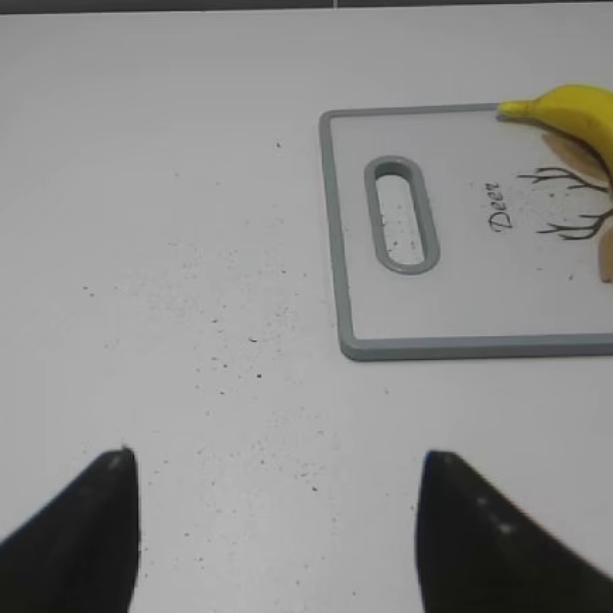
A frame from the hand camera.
Prompt: Is the board @ [487, 339] beyond where the jaws end up after a 100 millimeters advance along their pointing direction?
Response: yes

Prompt: Looking down from my wrist, is the board @ [487, 339] off to my left?
Response: no

